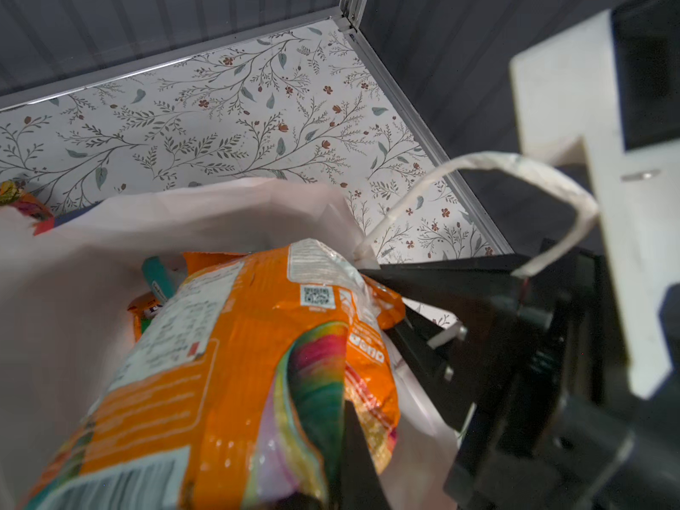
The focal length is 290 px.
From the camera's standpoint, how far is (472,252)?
1.633ft

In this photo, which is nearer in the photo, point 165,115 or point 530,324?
point 530,324

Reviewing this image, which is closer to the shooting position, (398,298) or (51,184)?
(398,298)

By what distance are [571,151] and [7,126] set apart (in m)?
0.59

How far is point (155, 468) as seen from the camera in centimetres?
6.1

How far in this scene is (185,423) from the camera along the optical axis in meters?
0.07

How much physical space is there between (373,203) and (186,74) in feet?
1.18

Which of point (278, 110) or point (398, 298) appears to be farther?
point (278, 110)

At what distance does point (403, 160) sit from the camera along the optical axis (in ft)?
1.69

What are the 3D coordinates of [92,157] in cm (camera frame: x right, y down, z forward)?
(-34.3, -12.7, 37.9)

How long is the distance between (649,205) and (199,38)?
63.3 centimetres

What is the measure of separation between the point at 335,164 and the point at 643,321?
17.27 inches

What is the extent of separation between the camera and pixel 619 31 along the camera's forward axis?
0.07 meters

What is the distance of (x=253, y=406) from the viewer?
0.07m

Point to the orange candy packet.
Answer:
(228,352)

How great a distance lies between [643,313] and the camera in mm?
77

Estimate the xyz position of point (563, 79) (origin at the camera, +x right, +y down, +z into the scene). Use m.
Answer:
(0.055, -0.041, 0.074)

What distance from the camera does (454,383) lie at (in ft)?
0.41
